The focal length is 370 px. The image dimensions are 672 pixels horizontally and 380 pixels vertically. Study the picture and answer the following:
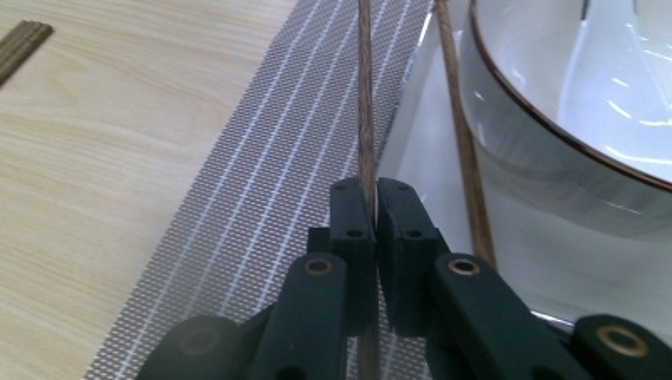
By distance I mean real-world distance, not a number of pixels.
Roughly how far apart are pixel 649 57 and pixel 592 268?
7.8cm

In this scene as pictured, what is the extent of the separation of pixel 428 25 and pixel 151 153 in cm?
15.7

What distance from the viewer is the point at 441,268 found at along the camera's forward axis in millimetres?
70

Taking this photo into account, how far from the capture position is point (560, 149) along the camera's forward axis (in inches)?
3.41

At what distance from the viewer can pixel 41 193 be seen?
6.56 inches

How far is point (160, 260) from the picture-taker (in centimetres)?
14.8

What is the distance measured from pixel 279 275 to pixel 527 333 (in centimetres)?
10.2

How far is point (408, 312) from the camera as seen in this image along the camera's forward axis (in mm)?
79

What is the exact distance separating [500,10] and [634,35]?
5.0cm

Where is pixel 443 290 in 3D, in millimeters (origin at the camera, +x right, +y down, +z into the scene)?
(20, 18, 67)

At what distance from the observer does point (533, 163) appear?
9.8 cm

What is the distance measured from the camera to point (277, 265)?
0.472 feet

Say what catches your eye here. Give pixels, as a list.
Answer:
- tray (449, 236)

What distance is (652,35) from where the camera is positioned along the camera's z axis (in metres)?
0.13

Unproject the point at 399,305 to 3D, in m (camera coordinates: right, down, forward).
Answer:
(0.014, 0.025, 0.079)

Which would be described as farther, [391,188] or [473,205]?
[473,205]

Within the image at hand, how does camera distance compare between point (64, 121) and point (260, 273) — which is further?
point (64, 121)
